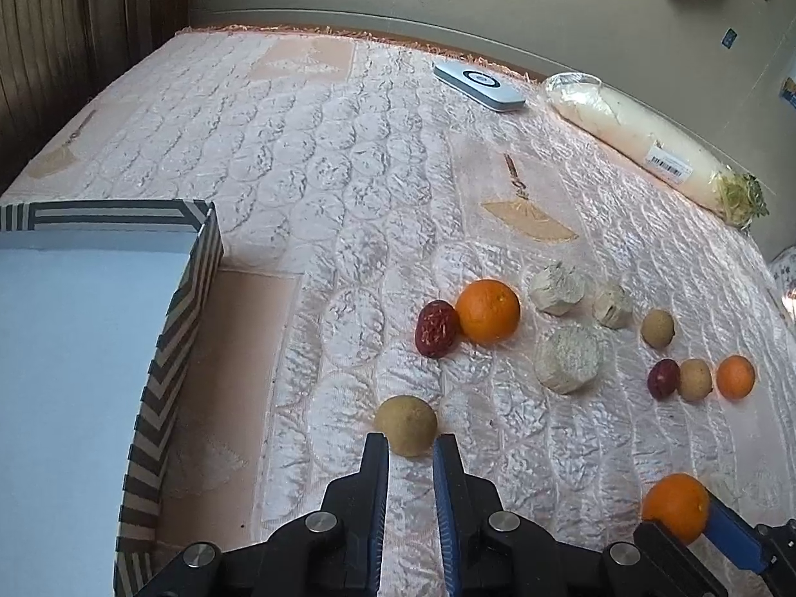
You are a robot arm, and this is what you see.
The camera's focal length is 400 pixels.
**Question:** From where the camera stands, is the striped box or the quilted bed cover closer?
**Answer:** the striped box

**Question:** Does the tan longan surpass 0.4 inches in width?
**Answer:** yes

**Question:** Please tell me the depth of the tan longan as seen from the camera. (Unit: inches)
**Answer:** around 6.1 inches

